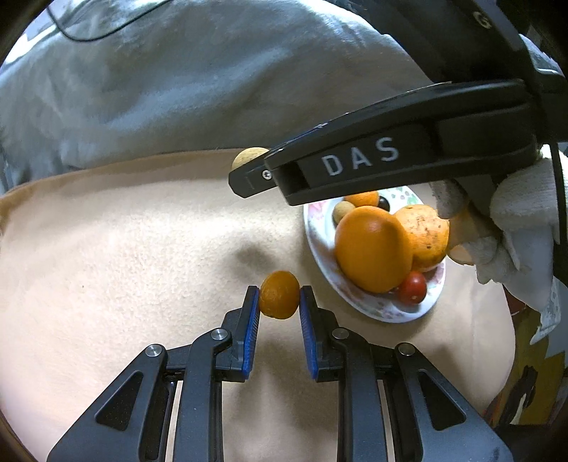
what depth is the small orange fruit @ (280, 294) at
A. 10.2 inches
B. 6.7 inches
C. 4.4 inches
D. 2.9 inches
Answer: C. 4.4 inches
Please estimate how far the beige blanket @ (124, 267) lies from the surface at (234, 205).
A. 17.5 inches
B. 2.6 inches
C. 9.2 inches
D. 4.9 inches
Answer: D. 4.9 inches
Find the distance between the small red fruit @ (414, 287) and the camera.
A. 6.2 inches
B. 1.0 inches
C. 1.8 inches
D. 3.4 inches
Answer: A. 6.2 inches
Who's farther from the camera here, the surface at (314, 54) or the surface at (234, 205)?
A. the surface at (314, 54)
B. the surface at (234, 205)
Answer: B. the surface at (234, 205)
